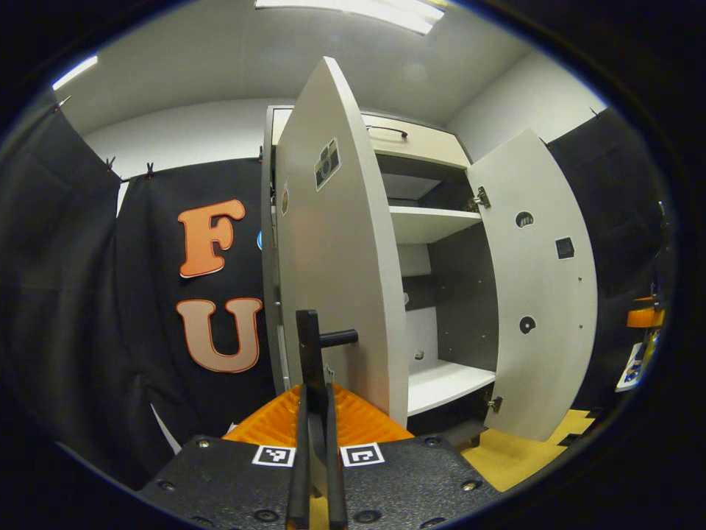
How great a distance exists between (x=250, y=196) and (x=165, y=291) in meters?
0.185

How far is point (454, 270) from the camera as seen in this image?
23.4 centimetres

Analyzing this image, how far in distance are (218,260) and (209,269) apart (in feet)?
0.056

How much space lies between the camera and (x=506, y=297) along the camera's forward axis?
162 mm

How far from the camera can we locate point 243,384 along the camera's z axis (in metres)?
0.237

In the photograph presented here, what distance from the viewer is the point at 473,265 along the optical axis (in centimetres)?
20.5

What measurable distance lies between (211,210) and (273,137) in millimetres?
174

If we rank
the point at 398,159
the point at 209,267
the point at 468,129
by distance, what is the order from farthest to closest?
1. the point at 468,129
2. the point at 209,267
3. the point at 398,159

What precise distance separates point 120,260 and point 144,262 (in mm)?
39

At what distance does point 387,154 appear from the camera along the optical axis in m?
0.167

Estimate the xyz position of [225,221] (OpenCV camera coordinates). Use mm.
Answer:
(-164, -66, 269)

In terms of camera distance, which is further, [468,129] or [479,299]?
[468,129]

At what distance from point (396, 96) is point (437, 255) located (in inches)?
21.18

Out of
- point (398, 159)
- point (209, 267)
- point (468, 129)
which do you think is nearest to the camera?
point (398, 159)

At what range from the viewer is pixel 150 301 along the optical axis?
210mm

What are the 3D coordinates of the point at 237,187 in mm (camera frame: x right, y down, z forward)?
(-156, -125, 283)

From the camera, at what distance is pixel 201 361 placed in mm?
223

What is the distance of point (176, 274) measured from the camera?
0.763ft

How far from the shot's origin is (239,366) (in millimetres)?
239

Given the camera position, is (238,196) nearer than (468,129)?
Yes

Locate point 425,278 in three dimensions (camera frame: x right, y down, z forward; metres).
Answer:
(0.087, 0.018, 0.273)

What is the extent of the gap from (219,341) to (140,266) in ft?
0.508

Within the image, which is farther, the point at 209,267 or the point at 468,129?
the point at 468,129
